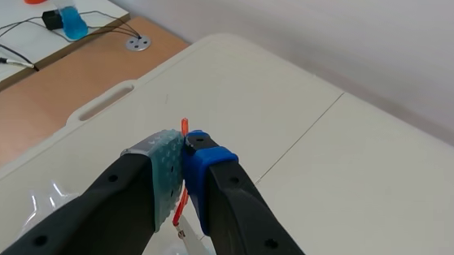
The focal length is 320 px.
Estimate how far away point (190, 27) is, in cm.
89.8
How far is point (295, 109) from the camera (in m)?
0.485
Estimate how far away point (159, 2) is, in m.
0.933
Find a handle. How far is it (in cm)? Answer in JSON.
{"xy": [121, 89], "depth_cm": 53.7}
